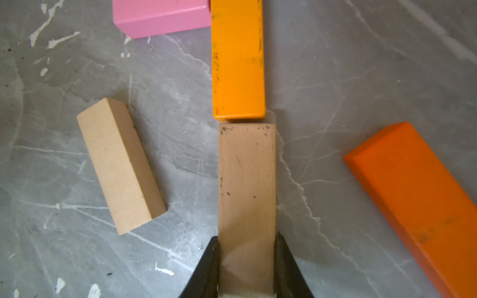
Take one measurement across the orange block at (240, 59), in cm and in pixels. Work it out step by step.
Real size: about 2.9 cm
Edges: (211, 61), (263, 59)
Size in pixels = sqrt((263 - 211)^2 + (61 - 59)^2) = 52 px
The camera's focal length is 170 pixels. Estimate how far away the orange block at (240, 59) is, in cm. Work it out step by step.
Depth = focal length * real size / size in pixels = 170 * 2.9 / 52 = 9.5 cm
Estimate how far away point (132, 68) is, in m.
0.116
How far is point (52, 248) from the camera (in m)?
0.124
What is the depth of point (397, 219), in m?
0.077
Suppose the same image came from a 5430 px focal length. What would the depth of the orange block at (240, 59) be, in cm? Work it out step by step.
Depth = focal length * real size / size in pixels = 5430 * 2.9 / 52 = 302.8 cm
